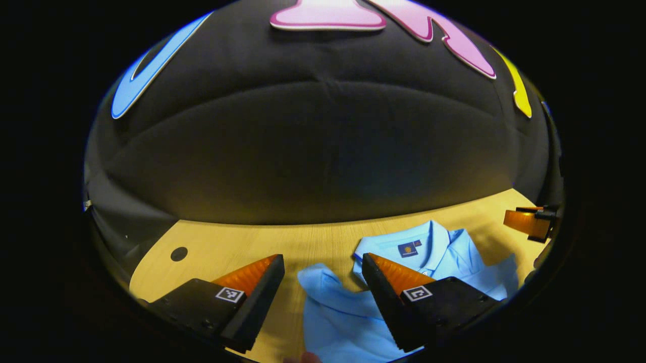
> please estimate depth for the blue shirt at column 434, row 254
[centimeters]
Looks like 19.6 cm.
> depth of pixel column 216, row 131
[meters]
0.160 m from the camera.
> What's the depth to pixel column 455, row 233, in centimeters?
That's 21.9 cm.
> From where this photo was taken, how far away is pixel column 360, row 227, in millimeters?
300 mm, roughly.
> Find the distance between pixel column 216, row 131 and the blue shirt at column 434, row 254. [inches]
15.1 in
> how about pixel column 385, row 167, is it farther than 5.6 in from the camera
yep
